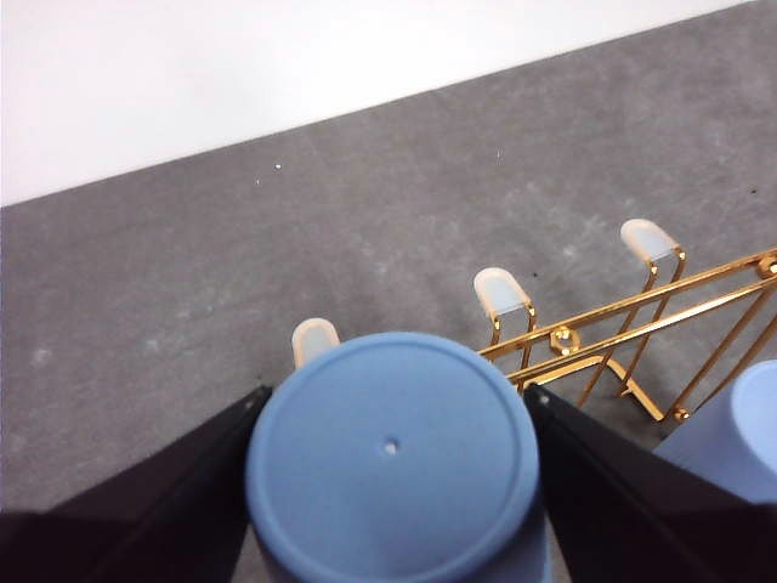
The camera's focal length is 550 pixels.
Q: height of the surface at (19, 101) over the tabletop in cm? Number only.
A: 10.6
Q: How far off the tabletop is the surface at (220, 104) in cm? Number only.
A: 5.8
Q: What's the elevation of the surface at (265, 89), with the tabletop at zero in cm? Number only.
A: 6.2
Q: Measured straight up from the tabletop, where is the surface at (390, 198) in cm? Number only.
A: 0.0
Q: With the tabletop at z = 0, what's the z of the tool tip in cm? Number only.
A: 22.9
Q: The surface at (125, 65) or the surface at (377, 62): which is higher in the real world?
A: surface at (125, 65)
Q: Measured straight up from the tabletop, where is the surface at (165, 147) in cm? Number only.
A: 2.9
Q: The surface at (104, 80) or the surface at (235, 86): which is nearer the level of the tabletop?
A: surface at (235, 86)
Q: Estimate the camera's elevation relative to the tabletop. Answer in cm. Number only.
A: 34.8
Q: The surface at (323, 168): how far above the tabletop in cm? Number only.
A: 0.0
